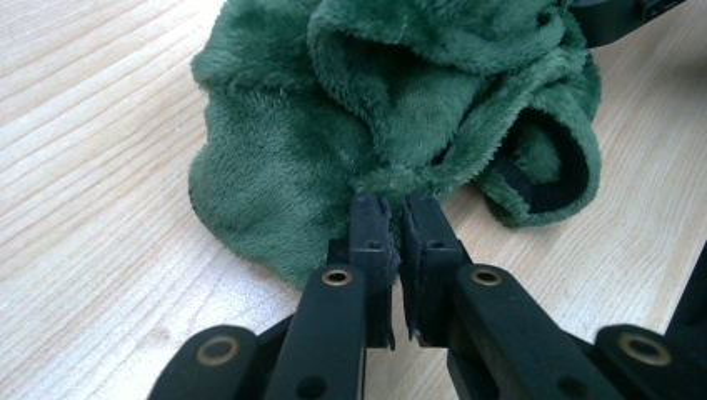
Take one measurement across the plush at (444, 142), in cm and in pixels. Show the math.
Real span ~ 12.4 cm
Edges: (207, 142), (596, 142)
Span in the image = 596 - 207 = 389 px
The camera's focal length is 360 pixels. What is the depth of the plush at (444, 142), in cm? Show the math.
Depth = focal length * real span / span in the image = 360 * 12.4 / 389 = 11.5 cm
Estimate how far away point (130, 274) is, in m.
0.124
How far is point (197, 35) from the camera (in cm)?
16.6
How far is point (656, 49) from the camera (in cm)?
19.6
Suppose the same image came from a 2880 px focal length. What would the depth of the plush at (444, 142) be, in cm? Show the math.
Depth = focal length * real span / span in the image = 2880 * 12.4 / 389 = 91.8 cm
